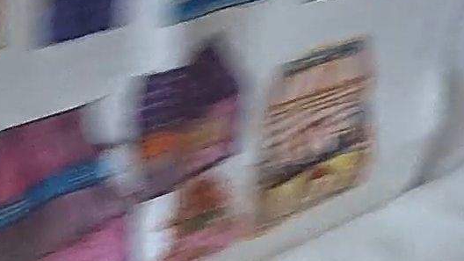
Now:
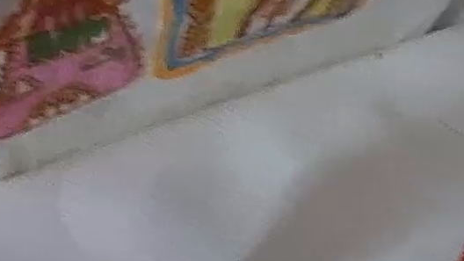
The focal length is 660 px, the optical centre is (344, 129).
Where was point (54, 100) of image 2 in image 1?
[196, 254]
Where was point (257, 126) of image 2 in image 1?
out of view
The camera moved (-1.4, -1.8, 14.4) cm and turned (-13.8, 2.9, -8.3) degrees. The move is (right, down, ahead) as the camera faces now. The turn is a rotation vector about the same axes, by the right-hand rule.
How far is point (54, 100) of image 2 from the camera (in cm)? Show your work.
In image 1: (196, 254)
Lens distortion: too large to triangulate
Estimated depth: about 16.4 cm
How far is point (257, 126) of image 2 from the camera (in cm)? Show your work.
In image 1: out of view, so can't triangulate
Estimated depth: about 21.3 cm
